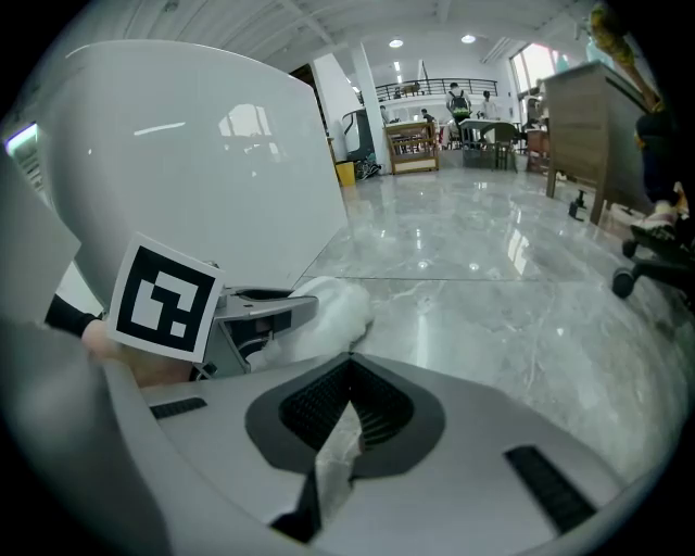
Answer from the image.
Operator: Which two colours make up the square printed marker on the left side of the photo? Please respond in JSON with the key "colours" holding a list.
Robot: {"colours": ["black", "white"]}
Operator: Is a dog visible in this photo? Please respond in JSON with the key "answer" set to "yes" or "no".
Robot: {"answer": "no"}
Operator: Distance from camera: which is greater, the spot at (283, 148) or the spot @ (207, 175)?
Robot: the spot at (283, 148)
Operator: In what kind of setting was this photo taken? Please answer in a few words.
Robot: A large, bright indoor workspace
